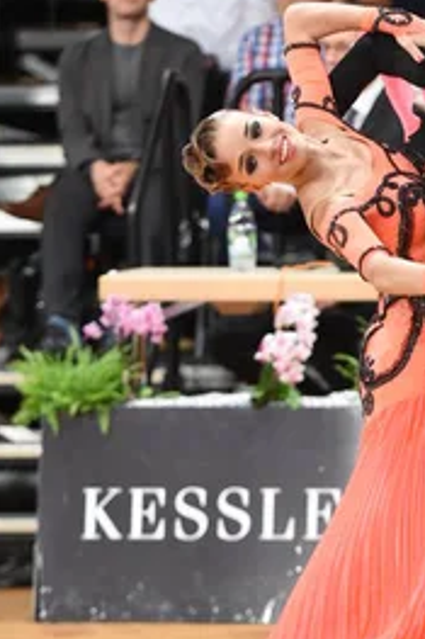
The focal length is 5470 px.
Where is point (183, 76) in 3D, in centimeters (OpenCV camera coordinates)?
(-9, -79, 1771)

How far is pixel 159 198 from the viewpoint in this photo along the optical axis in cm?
1664

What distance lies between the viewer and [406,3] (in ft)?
62.4

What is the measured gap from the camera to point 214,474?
49.5ft

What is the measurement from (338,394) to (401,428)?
5126 mm

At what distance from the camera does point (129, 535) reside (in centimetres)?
1515

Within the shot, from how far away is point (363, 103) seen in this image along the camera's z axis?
16803mm

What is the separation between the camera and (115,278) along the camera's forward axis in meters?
15.2

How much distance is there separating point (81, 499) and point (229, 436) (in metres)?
0.45

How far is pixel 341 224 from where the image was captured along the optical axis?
32.5ft

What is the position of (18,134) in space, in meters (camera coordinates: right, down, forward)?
(-0.75, -0.71, 21.16)

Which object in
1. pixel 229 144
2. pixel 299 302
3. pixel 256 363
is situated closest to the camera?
pixel 229 144

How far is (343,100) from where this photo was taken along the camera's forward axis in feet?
34.0

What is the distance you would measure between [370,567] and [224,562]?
16.5 ft

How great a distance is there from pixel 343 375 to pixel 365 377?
6352 mm

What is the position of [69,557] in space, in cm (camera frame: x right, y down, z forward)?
(-40, 66, 1519)

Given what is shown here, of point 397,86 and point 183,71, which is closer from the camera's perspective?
point 397,86

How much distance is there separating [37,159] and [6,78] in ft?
5.12

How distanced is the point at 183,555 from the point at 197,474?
23 cm

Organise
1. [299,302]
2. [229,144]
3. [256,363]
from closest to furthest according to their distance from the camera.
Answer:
1. [229,144]
2. [299,302]
3. [256,363]

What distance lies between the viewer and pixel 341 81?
408 inches

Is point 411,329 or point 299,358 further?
point 299,358

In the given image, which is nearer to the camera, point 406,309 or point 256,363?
point 406,309
